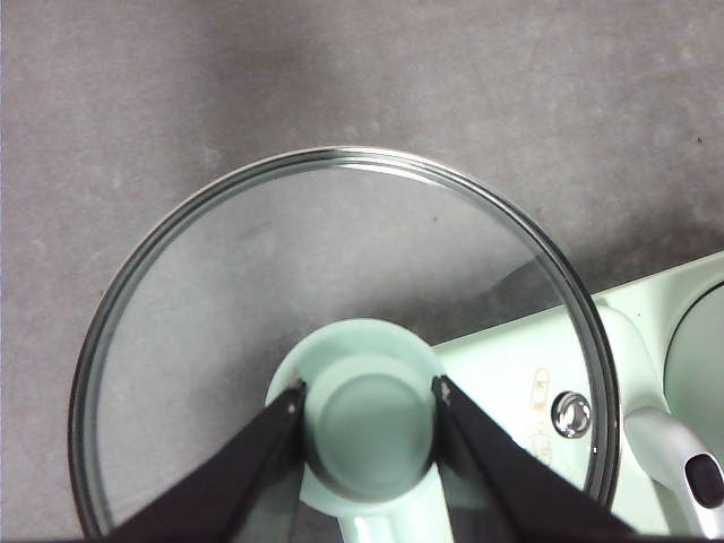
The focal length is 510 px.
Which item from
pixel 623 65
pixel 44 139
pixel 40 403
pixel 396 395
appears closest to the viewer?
pixel 396 395

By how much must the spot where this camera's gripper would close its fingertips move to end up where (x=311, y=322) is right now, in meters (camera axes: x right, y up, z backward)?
(-0.042, -0.006, -0.233)

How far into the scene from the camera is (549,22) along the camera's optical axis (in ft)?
1.344

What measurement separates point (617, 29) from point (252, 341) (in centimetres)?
37.4

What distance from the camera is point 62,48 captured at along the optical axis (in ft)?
1.194

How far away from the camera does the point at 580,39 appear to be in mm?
410

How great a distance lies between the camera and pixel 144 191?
0.355 meters

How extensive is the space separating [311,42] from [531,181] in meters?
0.195

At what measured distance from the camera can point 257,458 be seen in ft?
0.283

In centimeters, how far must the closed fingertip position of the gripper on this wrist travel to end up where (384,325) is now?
1.8

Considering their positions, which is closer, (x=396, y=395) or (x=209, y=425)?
(x=396, y=395)

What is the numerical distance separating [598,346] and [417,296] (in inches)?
8.46

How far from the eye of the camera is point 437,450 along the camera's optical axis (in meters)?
0.111

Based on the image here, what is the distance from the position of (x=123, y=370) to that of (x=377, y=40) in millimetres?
298

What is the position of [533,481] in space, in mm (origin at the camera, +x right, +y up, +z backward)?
(25, -32, -78)

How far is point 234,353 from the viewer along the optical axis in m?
0.347

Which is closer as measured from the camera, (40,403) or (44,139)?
(40,403)

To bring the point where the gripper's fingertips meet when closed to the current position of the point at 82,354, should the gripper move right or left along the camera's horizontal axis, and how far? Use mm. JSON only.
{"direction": "left", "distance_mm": 79}

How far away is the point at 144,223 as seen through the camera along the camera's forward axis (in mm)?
352

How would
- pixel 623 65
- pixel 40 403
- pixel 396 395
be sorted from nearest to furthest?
pixel 396 395, pixel 40 403, pixel 623 65

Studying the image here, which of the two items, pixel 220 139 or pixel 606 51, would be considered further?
pixel 606 51

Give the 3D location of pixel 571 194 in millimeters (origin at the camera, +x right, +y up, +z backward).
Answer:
(152, 59, -390)

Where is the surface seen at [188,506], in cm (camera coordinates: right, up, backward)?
(-2.6, -3.3, -7.4)

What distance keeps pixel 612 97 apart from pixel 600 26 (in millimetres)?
61

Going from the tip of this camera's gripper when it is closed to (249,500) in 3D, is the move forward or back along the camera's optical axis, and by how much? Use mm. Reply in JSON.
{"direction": "back", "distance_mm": 44}

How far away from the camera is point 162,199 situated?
1.168 ft

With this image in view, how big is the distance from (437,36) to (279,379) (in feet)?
1.151
